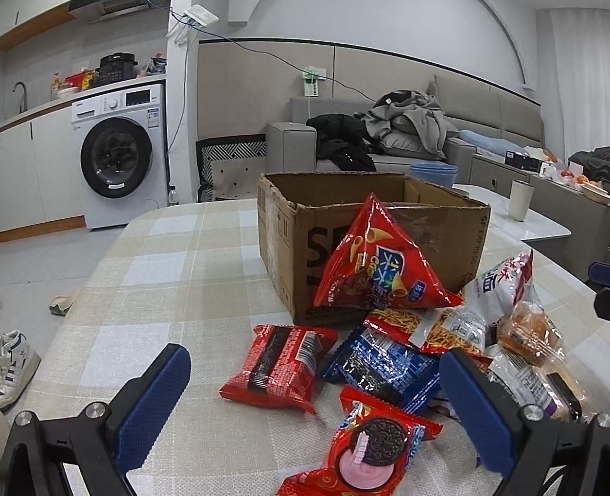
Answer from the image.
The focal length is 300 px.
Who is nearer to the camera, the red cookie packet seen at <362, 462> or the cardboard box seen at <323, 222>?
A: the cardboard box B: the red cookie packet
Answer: B
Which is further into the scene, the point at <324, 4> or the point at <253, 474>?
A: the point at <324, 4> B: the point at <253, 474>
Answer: A
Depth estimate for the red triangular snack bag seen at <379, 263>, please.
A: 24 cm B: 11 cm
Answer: A
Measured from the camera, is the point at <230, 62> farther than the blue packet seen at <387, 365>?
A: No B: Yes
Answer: B
